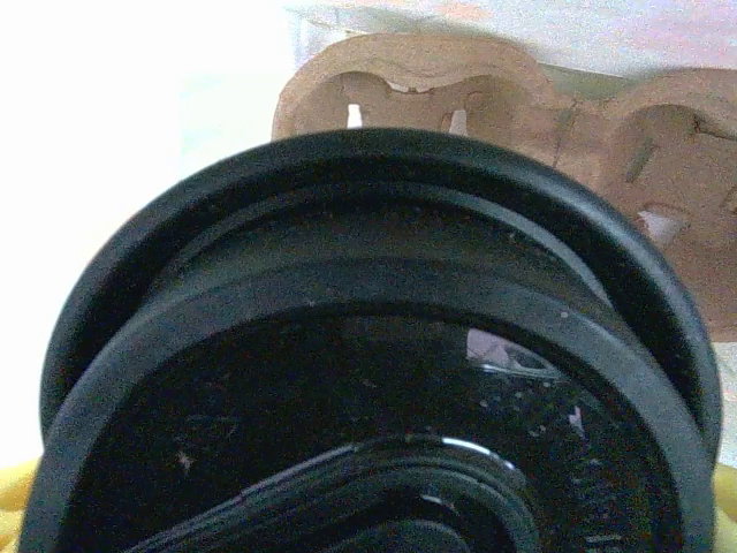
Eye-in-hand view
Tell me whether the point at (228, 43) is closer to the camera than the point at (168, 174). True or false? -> true
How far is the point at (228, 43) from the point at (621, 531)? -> 0.247 m
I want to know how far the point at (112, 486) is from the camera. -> 0.057 m
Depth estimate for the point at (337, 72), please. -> 0.141 m
